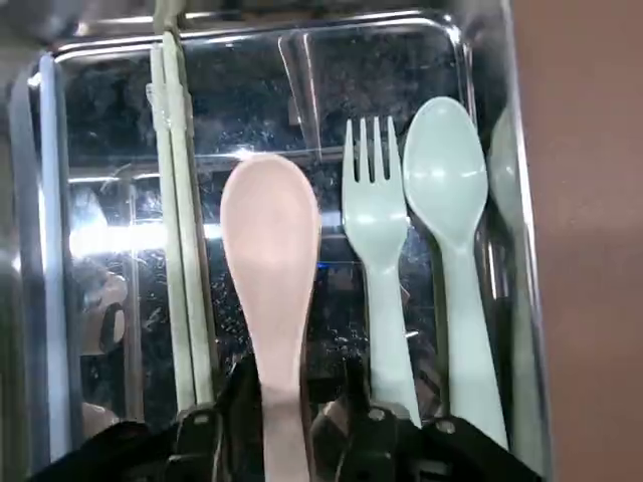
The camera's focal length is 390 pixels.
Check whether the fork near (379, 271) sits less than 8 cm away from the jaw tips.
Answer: yes
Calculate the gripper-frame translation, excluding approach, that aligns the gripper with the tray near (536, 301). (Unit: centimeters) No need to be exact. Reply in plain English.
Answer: 9 cm right and 3 cm up to line up with the tray near (536, 301).
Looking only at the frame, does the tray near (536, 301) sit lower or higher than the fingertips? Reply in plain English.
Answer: In the frame, the tray near (536, 301) appears higher than the fingertips.
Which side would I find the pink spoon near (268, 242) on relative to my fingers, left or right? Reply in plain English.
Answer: Left for the pink spoon near (268, 242).
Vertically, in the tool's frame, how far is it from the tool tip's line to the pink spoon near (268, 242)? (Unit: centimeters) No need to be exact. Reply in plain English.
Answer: About 6 cm up.
